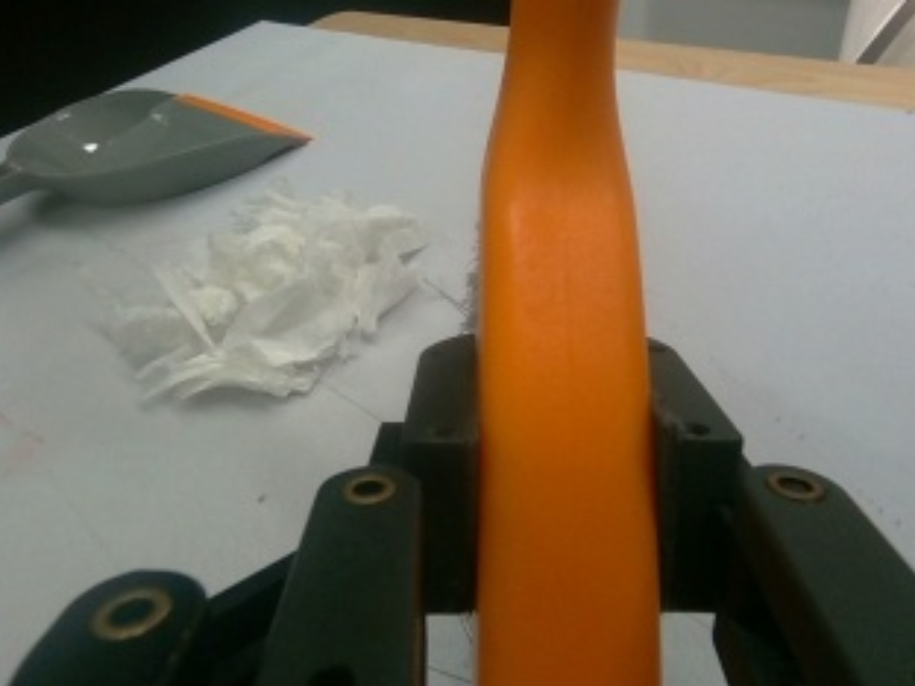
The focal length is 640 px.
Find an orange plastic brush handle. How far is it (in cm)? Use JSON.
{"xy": [567, 508], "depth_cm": 7.6}
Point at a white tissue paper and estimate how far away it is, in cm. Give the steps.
Location: (274, 309)
Edge pixels: (148, 389), (398, 210)
Apparent size = sqrt((398 - 148)^2 + (389 - 210)^2) = 307 px
Actual size: about 13.2 cm
Distance from the camera = focal length * actual size / apparent size = 640 * 13.2 / 307 = 27.5 cm
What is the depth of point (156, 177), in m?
0.381
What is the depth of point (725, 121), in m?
0.357
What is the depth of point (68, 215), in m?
0.397
